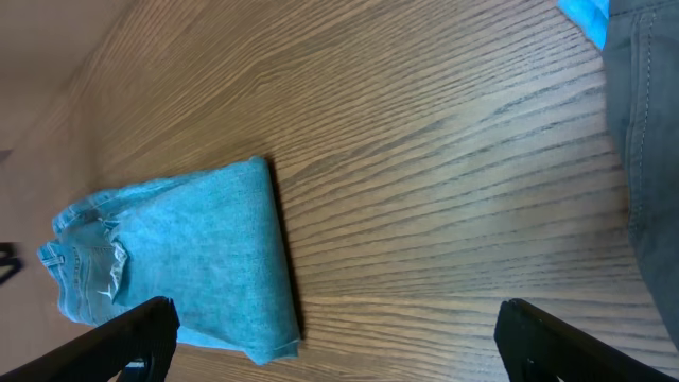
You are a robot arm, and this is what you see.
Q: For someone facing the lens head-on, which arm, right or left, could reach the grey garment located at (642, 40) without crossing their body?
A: left
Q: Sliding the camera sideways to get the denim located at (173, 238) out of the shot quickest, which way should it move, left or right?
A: right
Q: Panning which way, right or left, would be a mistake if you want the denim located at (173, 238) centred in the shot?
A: right
